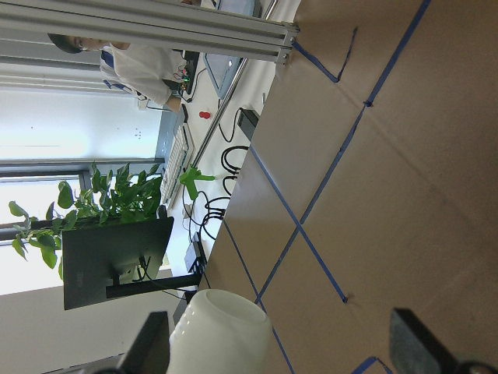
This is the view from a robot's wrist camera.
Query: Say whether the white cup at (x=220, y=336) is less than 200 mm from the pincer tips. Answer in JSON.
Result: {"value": true}
